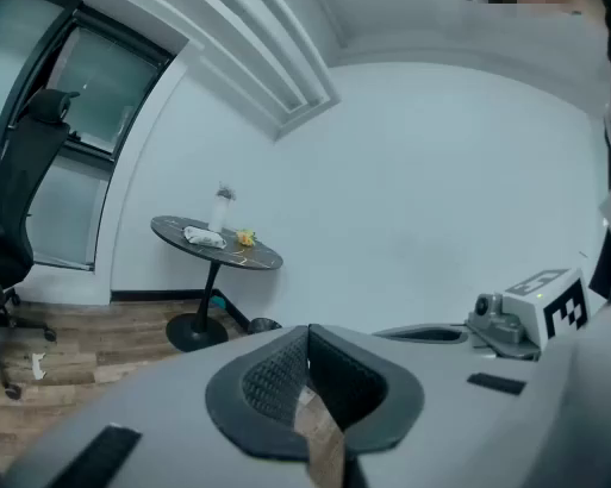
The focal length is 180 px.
Query: Of point (292, 189) and point (368, 204), which lies nearer to the camera?
Result: point (368, 204)
Query: How far does point (443, 316) lie from the point of view of this shot?
Result: 28.3 in
Query: Compute the depth of point (350, 307) in camera coordinates.
Result: 38.2 in
Query: Depth of point (426, 251) from the viewer?
Result: 31.7 in
Query: Find the depth of point (385, 114).
Result: 39.1 in
Query: Tell me the distance from the viewpoint to point (410, 171).
Result: 34.9 in
Query: Please estimate how far point (410, 171) lies from point (368, 204).
Result: 12.0 in
